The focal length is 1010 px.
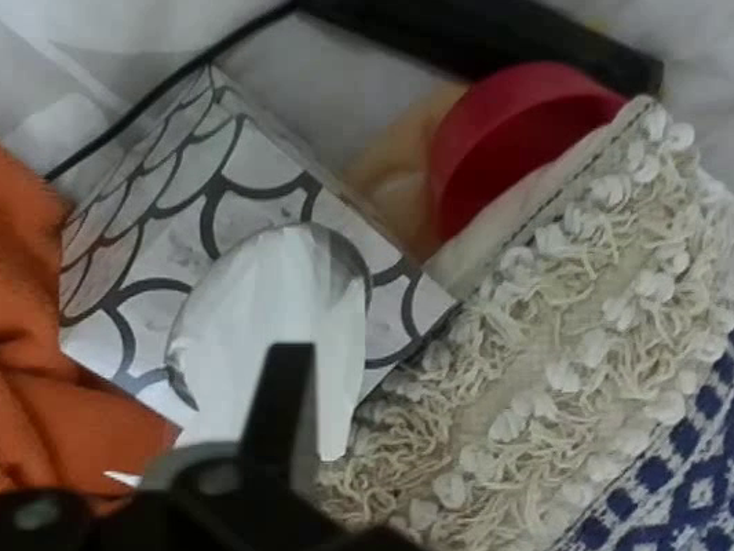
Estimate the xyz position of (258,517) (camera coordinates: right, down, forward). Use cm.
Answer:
(-1.2, 2.6, 10.8)

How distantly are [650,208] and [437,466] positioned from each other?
0.484 feet

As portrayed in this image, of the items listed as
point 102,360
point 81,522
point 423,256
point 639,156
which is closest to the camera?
point 81,522

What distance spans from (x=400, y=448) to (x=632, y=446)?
105mm

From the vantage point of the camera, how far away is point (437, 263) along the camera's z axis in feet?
1.55

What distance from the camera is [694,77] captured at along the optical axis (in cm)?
55.6

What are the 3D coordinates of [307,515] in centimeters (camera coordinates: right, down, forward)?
(-0.6, 2.5, 10.7)

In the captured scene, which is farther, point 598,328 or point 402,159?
point 402,159

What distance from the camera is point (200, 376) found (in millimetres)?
371

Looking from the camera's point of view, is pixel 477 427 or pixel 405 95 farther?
pixel 405 95

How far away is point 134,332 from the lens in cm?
37.9

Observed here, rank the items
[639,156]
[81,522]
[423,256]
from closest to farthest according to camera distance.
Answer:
1. [81,522]
2. [639,156]
3. [423,256]

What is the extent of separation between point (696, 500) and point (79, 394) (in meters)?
0.30

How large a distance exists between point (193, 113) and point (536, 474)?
0.709ft

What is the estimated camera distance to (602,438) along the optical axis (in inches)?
17.81

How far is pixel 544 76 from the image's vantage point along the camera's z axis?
48.0 centimetres

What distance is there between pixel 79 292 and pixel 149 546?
29.4 cm

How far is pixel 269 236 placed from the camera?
1.218ft

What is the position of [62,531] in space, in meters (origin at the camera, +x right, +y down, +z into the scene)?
(-0.031, 0.026, 0.105)

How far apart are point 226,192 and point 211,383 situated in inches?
2.76

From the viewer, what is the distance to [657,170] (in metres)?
0.44

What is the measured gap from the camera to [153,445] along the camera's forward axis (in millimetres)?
509
